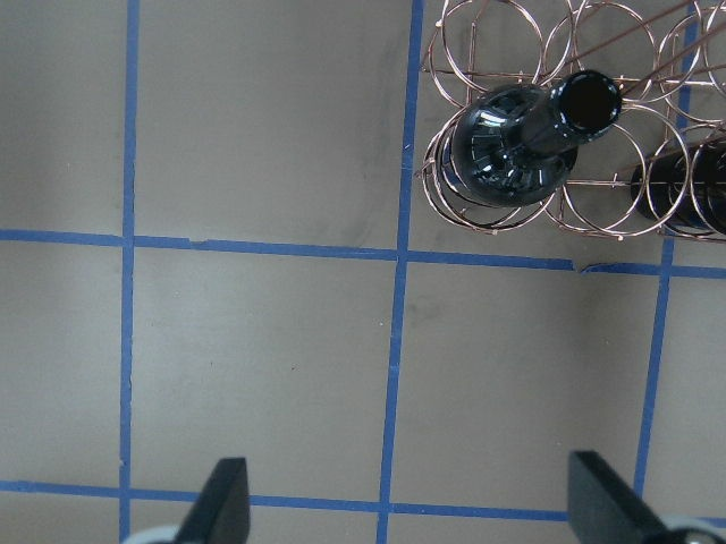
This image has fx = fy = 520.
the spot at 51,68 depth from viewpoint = 45.2 centimeters
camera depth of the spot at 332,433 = 48.7 centimeters
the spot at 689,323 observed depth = 47.7 centimeters
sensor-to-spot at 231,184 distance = 46.3 centimeters
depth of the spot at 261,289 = 47.3 centimeters
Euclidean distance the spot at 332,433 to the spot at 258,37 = 35.9 centimeters
